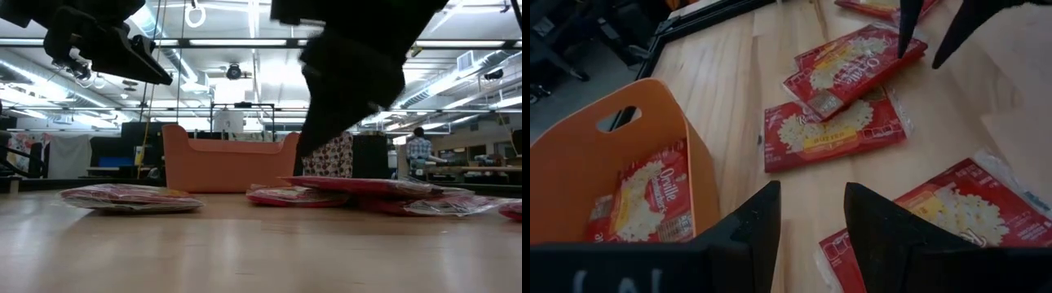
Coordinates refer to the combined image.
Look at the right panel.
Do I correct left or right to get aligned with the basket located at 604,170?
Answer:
Left, as far as I can tell.
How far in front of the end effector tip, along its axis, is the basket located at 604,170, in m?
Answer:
0.218m forward.
